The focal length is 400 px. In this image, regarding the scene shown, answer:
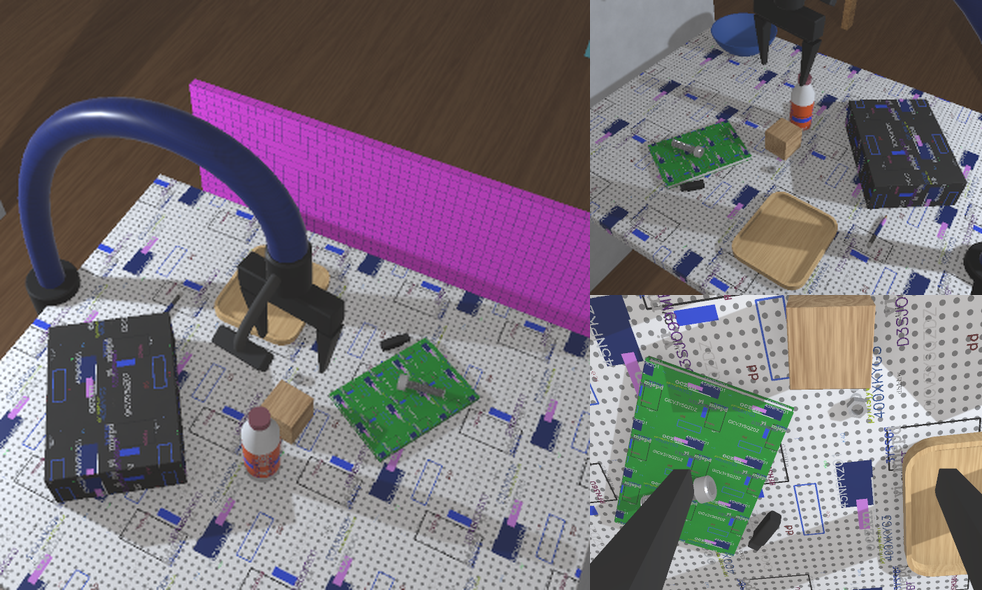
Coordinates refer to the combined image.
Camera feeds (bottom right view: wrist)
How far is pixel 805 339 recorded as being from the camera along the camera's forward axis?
269 mm

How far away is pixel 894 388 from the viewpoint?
34.6 centimetres

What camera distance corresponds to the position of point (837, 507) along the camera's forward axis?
41.9 cm

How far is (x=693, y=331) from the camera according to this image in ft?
1.086

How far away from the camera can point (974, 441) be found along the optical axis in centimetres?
35.1

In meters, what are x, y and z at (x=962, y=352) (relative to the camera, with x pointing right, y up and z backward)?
(0.147, 0.074, -0.325)

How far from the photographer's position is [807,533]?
441mm

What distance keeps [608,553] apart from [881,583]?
42.3 centimetres

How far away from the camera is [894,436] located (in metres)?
0.371

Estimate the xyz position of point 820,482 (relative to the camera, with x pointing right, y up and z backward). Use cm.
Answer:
(3.5, -4.0, -40.4)

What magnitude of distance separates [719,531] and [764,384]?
0.175 meters

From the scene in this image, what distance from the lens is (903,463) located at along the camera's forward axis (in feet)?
1.253

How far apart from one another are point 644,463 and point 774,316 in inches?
7.44
